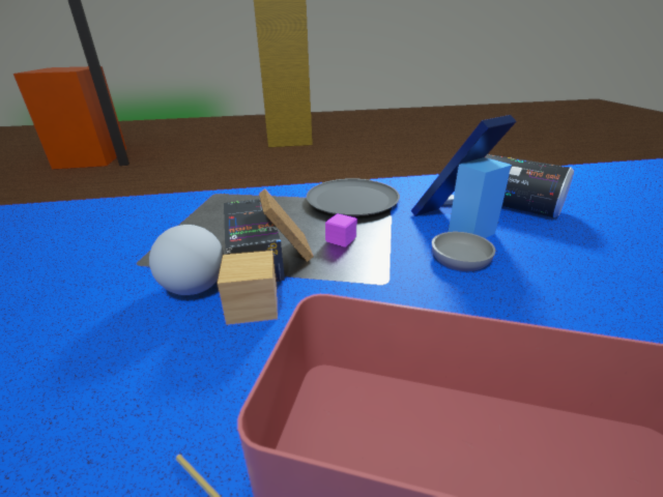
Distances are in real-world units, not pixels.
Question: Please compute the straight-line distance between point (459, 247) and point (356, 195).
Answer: 0.20m

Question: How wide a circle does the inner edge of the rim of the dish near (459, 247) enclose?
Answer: 0.06m

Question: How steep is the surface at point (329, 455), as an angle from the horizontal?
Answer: 0°

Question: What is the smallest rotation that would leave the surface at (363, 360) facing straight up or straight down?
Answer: 90°

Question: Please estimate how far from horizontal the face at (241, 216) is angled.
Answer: 0°

